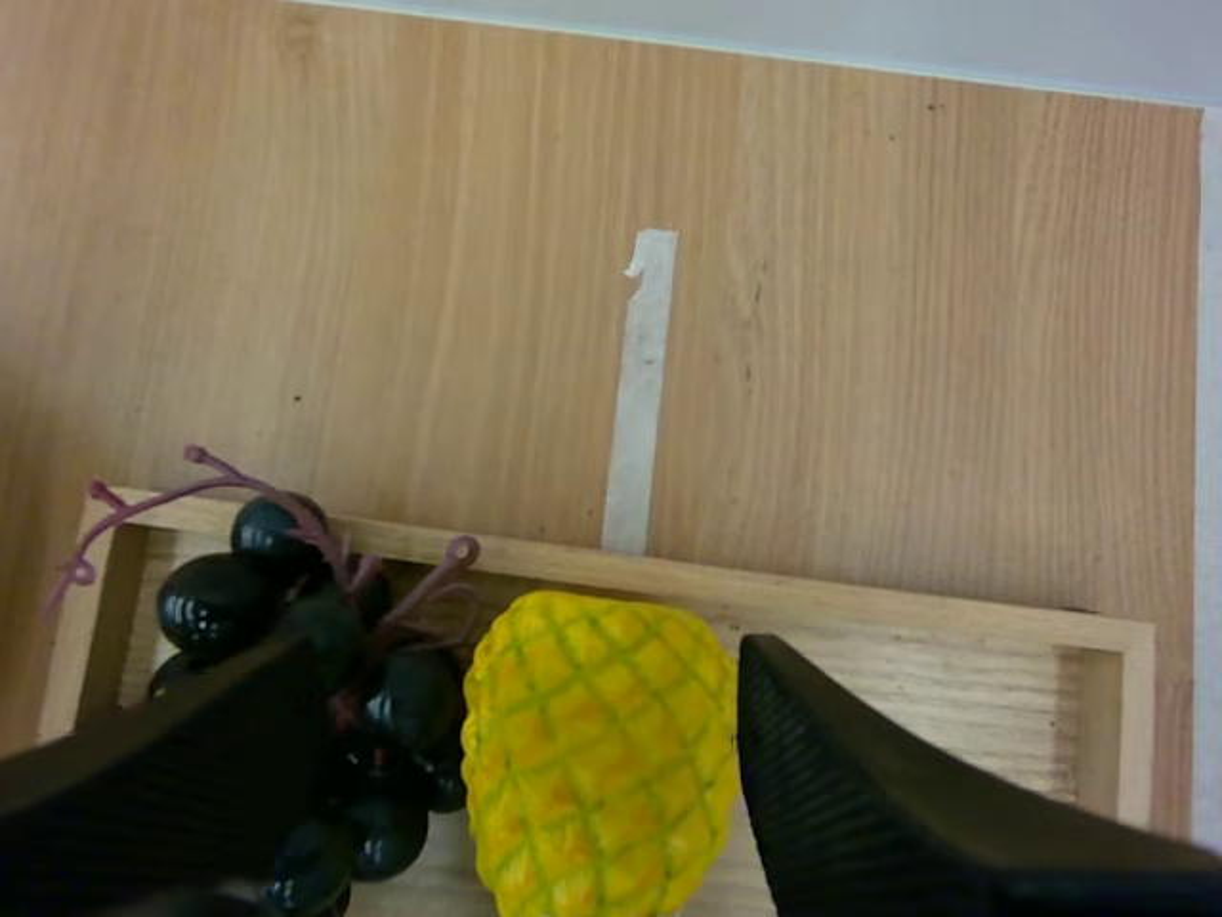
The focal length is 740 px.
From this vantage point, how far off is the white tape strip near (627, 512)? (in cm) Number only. 20.4
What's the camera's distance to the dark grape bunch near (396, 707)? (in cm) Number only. 15.2
